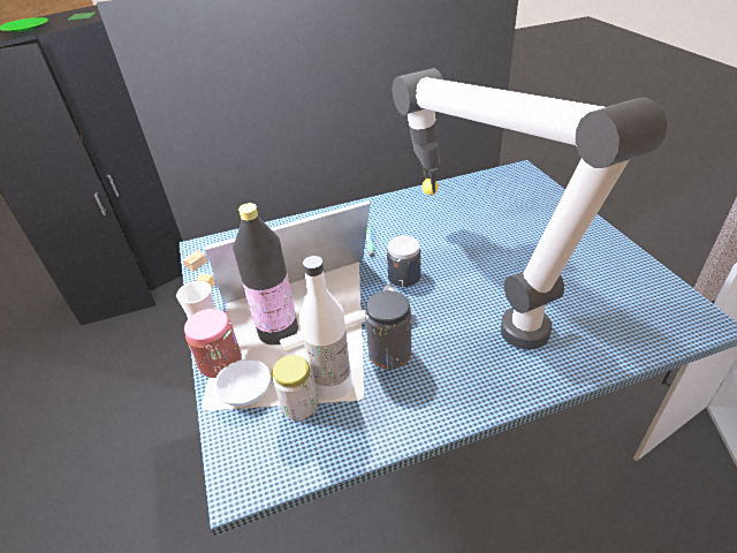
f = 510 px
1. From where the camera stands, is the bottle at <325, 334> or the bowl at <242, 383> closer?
The closer one is the bottle.
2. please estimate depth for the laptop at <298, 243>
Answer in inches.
Depth: 43.2 in.
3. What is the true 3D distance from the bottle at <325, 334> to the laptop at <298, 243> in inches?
Looks like 12.4 in.
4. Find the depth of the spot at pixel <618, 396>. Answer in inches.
Looks like 79.3 in.
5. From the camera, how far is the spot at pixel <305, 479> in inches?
33.1 in from the camera.
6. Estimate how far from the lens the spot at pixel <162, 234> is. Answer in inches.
Close to 100.9 in.
